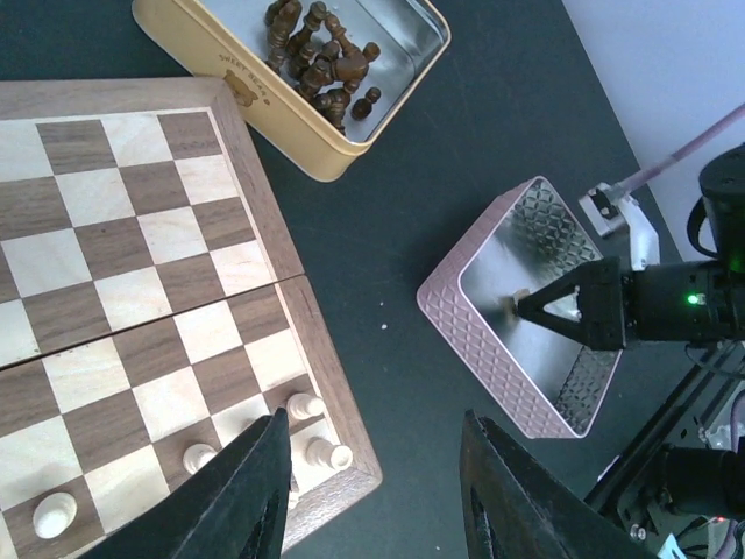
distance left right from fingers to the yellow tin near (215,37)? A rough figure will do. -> left 10 cm
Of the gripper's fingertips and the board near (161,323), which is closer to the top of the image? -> the board near (161,323)
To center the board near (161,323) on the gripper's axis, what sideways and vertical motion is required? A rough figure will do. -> left 12 cm, down 5 cm
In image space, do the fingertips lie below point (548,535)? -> no
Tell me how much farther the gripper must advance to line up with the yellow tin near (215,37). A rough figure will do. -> 24 cm
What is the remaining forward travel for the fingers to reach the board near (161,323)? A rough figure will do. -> 14 cm
